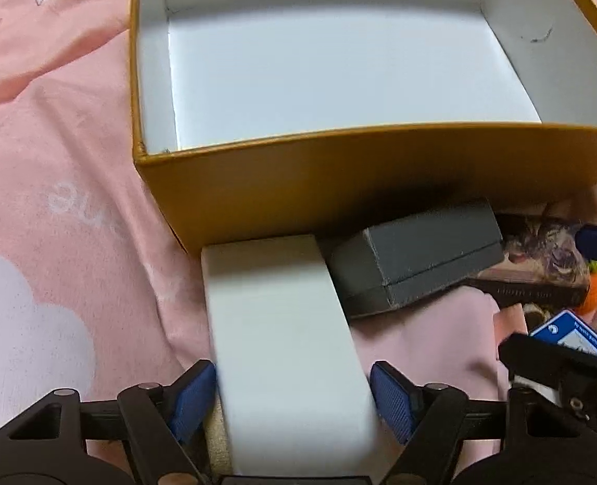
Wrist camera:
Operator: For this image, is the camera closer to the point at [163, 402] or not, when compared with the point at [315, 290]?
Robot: yes
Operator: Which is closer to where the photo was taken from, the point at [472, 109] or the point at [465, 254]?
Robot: point at [465, 254]
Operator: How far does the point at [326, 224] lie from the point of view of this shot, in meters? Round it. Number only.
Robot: 0.18
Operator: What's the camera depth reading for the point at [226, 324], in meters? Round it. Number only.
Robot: 0.16
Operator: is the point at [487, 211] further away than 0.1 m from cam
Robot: yes
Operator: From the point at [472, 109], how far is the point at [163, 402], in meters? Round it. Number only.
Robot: 0.28
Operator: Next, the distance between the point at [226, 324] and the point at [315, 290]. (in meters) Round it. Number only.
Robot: 0.04
